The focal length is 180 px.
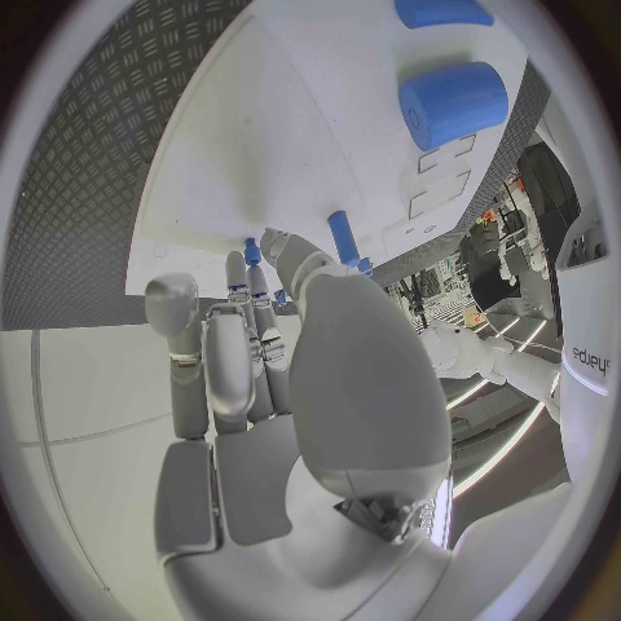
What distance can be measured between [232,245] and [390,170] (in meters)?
0.134

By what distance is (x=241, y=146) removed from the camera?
68 mm

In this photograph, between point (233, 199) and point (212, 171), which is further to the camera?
point (233, 199)

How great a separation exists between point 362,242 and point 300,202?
0.118 m

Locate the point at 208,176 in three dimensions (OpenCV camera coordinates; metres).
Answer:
(-0.051, -0.057, 0.075)

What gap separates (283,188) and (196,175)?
5.5cm

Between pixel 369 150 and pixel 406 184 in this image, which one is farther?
pixel 406 184

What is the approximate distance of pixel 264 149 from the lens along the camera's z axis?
0.244 feet

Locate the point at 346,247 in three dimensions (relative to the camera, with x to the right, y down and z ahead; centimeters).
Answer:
(3.2, -3.8, 12.8)

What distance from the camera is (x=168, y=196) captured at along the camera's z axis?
0.234 ft

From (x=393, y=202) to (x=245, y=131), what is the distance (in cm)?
14.1

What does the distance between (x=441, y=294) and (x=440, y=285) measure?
129 millimetres

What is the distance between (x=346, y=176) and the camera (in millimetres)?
106

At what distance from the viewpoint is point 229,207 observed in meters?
0.100

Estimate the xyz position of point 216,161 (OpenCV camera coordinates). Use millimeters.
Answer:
(-44, -60, 69)

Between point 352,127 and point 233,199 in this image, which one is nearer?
point 352,127

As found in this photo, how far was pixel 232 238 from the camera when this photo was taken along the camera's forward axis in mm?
128

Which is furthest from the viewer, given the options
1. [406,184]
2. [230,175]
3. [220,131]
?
[406,184]

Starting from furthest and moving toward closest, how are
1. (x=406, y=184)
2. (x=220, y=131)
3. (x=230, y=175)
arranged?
(x=406, y=184) > (x=230, y=175) > (x=220, y=131)

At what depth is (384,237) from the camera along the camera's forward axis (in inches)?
8.34

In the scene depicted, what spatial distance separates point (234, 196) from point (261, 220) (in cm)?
3.1

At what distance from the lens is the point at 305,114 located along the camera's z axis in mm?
64

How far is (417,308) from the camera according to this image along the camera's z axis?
2.542 feet
